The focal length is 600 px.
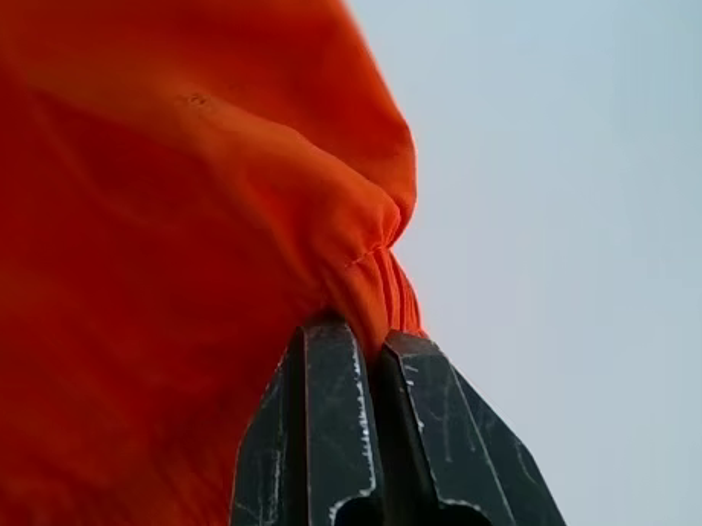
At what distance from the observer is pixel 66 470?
0.357 ft

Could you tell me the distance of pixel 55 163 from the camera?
10.7 centimetres

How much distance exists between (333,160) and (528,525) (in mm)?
57

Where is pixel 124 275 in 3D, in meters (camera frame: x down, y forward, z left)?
(0.002, 0.107, 0.041)

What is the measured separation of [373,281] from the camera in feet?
0.282

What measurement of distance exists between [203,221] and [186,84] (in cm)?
2.2

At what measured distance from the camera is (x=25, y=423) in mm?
111

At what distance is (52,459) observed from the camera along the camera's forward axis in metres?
0.109

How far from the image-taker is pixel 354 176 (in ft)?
0.301

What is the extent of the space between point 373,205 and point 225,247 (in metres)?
0.025

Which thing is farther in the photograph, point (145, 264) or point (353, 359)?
point (145, 264)

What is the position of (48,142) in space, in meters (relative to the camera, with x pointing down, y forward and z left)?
(-0.022, 0.106, 0.055)

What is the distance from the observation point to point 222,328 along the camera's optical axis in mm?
102

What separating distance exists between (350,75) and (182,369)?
0.194 feet

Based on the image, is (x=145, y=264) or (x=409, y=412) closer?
(x=409, y=412)

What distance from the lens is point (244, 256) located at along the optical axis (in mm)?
95

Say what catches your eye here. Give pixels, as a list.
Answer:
- shorts (107, 240)
